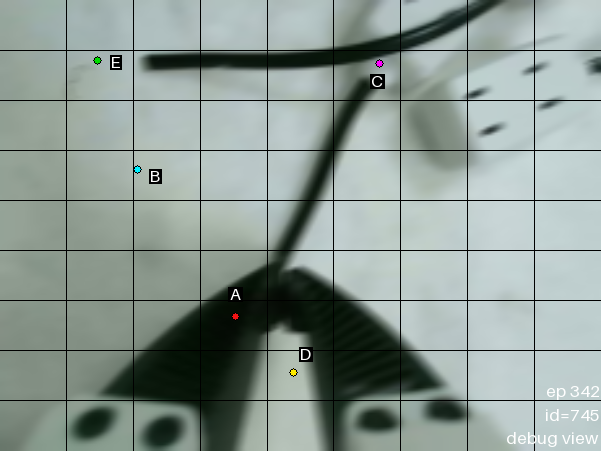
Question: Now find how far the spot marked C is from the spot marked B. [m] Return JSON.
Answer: {"answer_m": 0.083}

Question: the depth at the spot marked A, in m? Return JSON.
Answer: {"answer_m": 0.107}

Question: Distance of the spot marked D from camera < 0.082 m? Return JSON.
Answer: {"answer": false}

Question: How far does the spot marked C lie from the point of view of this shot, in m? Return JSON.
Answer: {"answer_m": 0.134}

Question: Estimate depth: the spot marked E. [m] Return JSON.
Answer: {"answer_m": 0.138}

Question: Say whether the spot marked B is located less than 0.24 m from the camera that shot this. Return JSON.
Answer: {"answer": true}

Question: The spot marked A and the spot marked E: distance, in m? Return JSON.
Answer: {"answer_m": 0.095}

